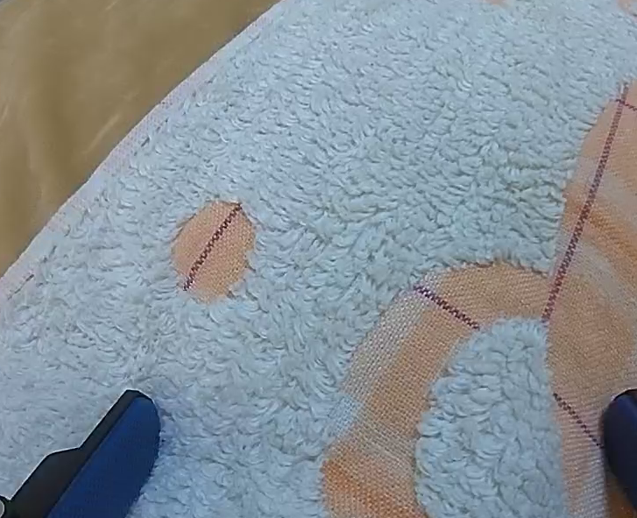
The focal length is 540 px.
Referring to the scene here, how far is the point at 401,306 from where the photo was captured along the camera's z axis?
105mm

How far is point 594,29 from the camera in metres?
0.150

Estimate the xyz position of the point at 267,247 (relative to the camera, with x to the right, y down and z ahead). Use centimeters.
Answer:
(-1.1, -0.2, 11.6)

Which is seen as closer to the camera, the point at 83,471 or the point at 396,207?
the point at 83,471

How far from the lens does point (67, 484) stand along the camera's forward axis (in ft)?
0.237

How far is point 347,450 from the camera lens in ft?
0.297

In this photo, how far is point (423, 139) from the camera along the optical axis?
128mm

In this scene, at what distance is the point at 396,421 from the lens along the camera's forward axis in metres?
0.092

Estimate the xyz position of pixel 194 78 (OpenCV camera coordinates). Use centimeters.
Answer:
(-3.8, -5.3, 15.1)

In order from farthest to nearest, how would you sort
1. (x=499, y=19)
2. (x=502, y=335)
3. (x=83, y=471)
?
1. (x=499, y=19)
2. (x=502, y=335)
3. (x=83, y=471)

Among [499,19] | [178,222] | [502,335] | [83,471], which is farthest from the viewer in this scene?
[499,19]

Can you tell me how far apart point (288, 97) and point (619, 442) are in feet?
0.376

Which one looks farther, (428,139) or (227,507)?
(428,139)

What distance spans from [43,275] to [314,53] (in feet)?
0.317

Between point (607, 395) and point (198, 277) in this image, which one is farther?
point (198, 277)

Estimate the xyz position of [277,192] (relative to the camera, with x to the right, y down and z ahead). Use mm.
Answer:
(-10, -15, 124)

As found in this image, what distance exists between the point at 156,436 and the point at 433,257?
0.066 metres

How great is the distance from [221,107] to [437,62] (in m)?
0.062

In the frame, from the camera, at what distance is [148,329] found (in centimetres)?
10.9

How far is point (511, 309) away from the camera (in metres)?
0.101

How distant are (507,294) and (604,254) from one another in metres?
0.025

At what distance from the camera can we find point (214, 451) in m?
0.093

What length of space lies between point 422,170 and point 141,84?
9.4 cm
